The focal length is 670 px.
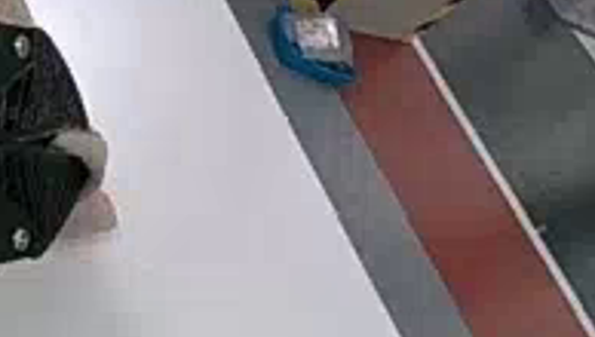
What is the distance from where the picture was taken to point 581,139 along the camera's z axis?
425.9cm

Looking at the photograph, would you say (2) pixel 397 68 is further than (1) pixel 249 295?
Yes

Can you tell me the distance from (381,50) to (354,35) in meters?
0.175

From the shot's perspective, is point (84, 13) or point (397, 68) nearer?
point (84, 13)

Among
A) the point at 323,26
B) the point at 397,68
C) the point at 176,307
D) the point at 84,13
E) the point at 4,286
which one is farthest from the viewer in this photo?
the point at 397,68

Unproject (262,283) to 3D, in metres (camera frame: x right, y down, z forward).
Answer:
(-0.018, 0.060, 0.354)

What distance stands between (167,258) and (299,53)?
6.109ft

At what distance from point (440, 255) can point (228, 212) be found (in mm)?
1954

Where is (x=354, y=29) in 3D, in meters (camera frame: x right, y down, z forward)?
(0.226, -0.557, 2.629)

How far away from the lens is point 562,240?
3071 millimetres

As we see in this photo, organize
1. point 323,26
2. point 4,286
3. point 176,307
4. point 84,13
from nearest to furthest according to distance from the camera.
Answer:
point 4,286
point 176,307
point 84,13
point 323,26

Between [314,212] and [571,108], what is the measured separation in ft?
14.915

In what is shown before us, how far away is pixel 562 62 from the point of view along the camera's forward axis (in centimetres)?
511.1

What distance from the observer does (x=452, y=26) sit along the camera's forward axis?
12.218 feet

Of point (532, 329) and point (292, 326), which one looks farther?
point (532, 329)

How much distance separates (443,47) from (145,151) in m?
3.235

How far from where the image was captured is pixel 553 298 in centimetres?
265.2

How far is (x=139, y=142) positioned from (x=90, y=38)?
0.227ft

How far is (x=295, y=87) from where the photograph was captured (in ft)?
7.073

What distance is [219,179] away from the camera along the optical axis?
0.376 metres

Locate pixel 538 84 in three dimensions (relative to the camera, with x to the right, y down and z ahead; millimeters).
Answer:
(1571, -552, 4290)

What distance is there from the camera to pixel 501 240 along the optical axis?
262.1cm

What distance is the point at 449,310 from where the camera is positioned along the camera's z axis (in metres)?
2.080
